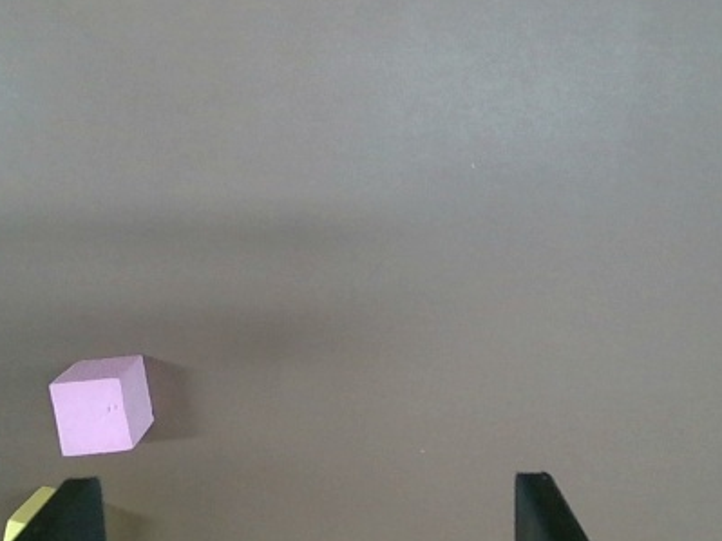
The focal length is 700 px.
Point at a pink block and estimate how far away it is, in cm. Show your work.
Position in the image: (102, 398)
Endpoints: (55, 413), (148, 398)
Size in pixels = √((148 - 55)² + (413 - 398)²) = 94 px
Real size ≈ 7.5 cm
Distance from the camera = focal length × real size / size in pixels = 700 × 7.5 / 94 = 55.9 cm
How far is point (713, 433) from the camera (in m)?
0.614
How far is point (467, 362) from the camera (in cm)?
61.4
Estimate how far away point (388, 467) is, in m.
0.628
